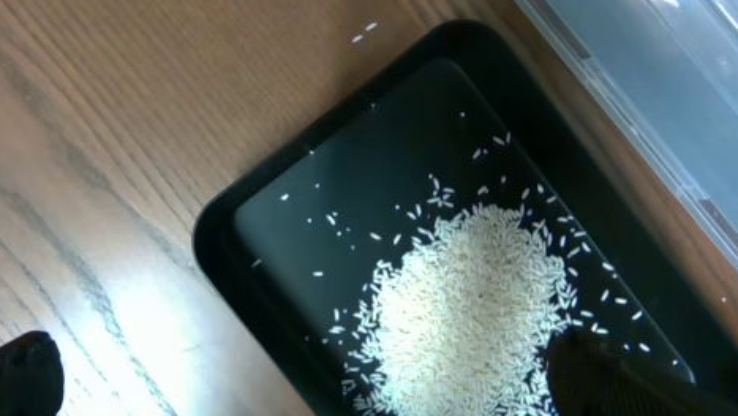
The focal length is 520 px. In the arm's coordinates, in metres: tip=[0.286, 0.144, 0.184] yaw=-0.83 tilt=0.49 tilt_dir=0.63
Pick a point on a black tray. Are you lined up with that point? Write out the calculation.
Black tray: pixel (457, 95)
Where the gripper would land: (278, 248)
Error right in the image ≈ 0.099 m
Error up in the image ≈ 0.087 m
Image right, in the arm's axes = (cos(yaw), sin(yaw)) = (cos(-0.83), sin(-0.83)) = (0.675, -0.738)
Image up, in the arm's axes = (-sin(yaw), cos(yaw)) = (0.738, 0.675)
Move = error right × image right + error up × image up = 0.099 × (0.675, -0.738) + 0.087 × (0.738, 0.675) = (0.131, -0.014) m
Goal = tip + move = (0.286, 0.144) + (0.131, -0.014) = (0.417, 0.130) m
Distance to move = √(0.131² + (-0.014)²) = 0.132 m
Lined up (within 0.02 m)? 0.132 ≥ 0.02, so no
